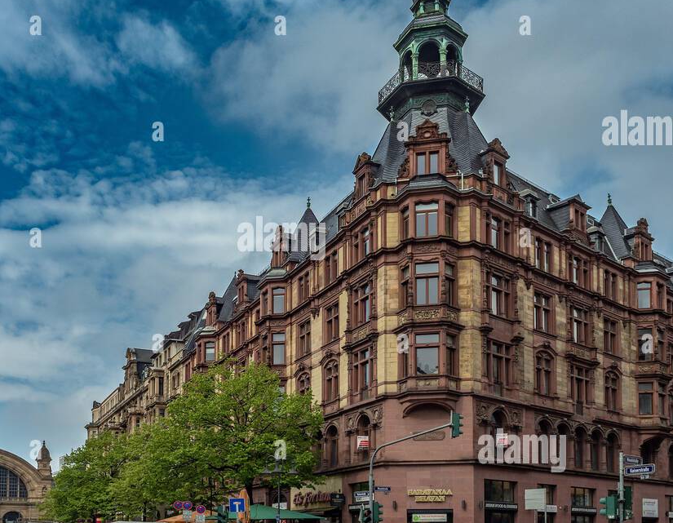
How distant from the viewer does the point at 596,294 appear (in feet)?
204

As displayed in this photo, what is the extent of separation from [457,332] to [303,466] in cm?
1102

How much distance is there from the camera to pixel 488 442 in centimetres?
4994

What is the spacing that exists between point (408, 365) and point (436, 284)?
14.3 ft

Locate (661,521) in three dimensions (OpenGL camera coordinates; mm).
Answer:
(21553, -17271, -66065)

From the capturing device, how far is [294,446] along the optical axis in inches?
2101

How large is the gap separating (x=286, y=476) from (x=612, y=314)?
25581 mm

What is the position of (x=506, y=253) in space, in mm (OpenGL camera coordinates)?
(9246, 439, -54150)

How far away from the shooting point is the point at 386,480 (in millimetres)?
49935

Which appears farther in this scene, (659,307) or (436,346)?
(659,307)

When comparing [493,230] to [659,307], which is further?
[659,307]

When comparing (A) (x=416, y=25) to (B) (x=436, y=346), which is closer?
(B) (x=436, y=346)

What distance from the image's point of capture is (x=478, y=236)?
52.2 meters

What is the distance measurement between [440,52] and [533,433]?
2356 centimetres

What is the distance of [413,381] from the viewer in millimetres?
49493

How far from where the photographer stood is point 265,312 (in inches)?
2718

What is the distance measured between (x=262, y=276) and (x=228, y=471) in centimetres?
2320

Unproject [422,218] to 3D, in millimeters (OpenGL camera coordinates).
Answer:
(4442, 2246, -51371)

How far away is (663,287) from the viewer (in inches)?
2668

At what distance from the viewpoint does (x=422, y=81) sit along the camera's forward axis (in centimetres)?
5971

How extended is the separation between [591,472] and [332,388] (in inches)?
630
